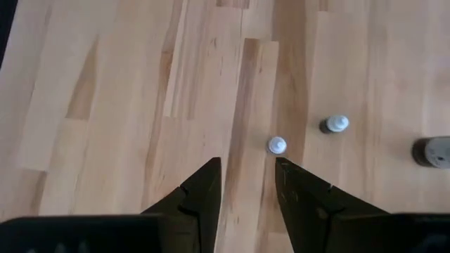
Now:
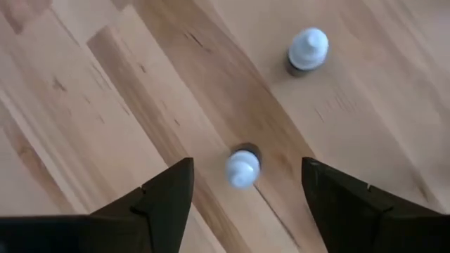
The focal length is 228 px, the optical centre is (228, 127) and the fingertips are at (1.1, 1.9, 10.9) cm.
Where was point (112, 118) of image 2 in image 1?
[226, 78]
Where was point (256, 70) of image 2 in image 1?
[307, 114]
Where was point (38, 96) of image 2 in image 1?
[199, 37]
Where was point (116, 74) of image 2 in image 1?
[246, 62]
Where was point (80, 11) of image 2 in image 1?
[254, 23]
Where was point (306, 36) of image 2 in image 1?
[342, 117]
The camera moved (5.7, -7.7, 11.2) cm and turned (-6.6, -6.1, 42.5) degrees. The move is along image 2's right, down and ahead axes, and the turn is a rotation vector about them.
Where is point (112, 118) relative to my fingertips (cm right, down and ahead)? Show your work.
In image 1: (226, 78)
Lens distortion: small
Without the rotation = (226, 78) rotated by (6.6, 6.1, -42.5) degrees = (205, 58)
Shift in x = 205 − 112 = 93 px
Pixels from centre = 205 − 228 = -23 px
Depth = (focal length × move right − pixels from centre × move ahead) / shift = (228 × 5.7 − (-23) × 11.2) / 93 = (1299.6 − (-257.6)) / 93 = 1557.2 / 93 = 16.7 cm
Right of the camera = (x − centre x) × depth / focal length = (112 − 228) × 16.7 / 228 = -8.5 cm
Down from the camera = (y − centre y) × depth / focal length = (118 − 127) × 16.7 / 228 = -0.7 cm
Offset = (right, down, depth) − fingertips = (-8.5, -0.7, 16.7) − (1.1, 1.9, 10.9) = (-9.6, -2.6, 5.8) cm
Is that point where the fingertips would close? no
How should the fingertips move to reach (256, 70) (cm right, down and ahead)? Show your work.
In image 1: (307, 114)
Lens distortion: small
Without the rotation = (307, 114) rotated by (6.6, 6.1, -42.5) degrees = (294, 26)
Shift in y = 26 − 70 = -44 px
Pixels from centre = 26 − 127 = -101 px
Depth = (focal length × move down − pixels from centre × move ahead) / shift = (228 × (-7.7) − (-101) × 11.2) / (-44) = (-1755.6 − (-1131.2)) / (-44) = -624.4 / (-44) = 14.2 cm
Right of the camera = (x − centre x) × depth / focal length = (256 − 228) × 14.2 / 228 = 1.7 cm
Down from the camera = (y − centre y) × depth / focal length = (70 − 127) × 14.2 / 228 = -3.5 cm
Offset = (right, down, depth) − fingertips = (1.7, -3.5, 14.2) − (1.1, 1.9, 10.9) = (0.6, -5.4, 3.3) cm
Is that point where the fingertips would close? no
